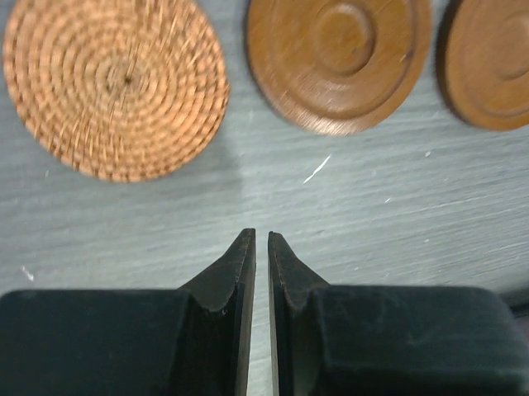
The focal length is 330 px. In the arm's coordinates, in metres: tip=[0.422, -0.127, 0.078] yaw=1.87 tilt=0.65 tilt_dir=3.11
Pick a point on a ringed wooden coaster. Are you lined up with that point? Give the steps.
Ringed wooden coaster: pixel (335, 63)
Going straight down, the gripper lands at: (237, 201)
Gap right in the image ~ 0.055 m
Gap up in the image ~ 0.083 m
Image right, in the arm's axes = (cos(yaw), sin(yaw)) = (cos(1.87), sin(1.87)) = (-0.295, 0.956)
Image up, in the arm's axes = (-sin(yaw), cos(yaw)) = (-0.956, -0.295)
Move = gap right * image right + gap up * image up = 0.055 * (-0.295, 0.956) + 0.083 * (-0.956, -0.295) = (-0.096, 0.028) m
Goal = tip + move = (0.422, -0.127) + (-0.096, 0.028) = (0.326, -0.099) m
Length of the move = sqrt((-0.096)**2 + 0.028**2) = 0.100 m
Lined up (within 0.02 m)? 0.100 >= 0.02, so no
